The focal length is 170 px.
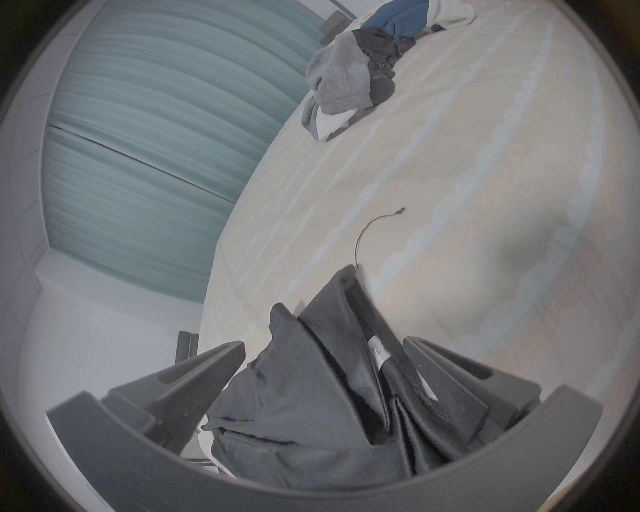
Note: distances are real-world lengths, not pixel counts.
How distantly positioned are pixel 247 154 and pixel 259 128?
8.97 inches

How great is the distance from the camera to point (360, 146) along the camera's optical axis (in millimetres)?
211

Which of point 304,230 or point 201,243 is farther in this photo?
point 201,243

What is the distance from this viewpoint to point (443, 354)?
0.206ft

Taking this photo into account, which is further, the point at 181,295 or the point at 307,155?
the point at 181,295

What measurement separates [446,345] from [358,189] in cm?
17.0

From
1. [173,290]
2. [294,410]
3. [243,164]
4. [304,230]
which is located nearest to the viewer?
[294,410]

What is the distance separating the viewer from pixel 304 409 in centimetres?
13.5

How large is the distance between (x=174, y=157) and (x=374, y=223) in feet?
5.53

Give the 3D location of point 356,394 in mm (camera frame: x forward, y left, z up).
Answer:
(106, -27, -103)

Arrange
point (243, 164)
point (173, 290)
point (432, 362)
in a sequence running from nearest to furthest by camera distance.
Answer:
point (432, 362) → point (243, 164) → point (173, 290)

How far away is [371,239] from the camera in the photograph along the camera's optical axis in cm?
15.4

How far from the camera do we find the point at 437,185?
11.7 centimetres

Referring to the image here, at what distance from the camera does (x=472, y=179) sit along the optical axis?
0.312 ft

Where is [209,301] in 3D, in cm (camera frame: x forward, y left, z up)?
(77.8, 56.5, -23.4)

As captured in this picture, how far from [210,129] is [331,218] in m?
1.48

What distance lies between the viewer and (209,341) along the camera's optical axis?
0.55 m

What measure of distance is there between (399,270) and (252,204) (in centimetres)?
62.6

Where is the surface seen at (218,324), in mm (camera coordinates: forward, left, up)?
(489, 328, -221)

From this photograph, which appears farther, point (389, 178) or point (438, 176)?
point (389, 178)

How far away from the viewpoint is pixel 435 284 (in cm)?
10.1

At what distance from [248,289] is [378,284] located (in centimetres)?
30.4

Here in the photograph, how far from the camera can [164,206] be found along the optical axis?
124.1 cm
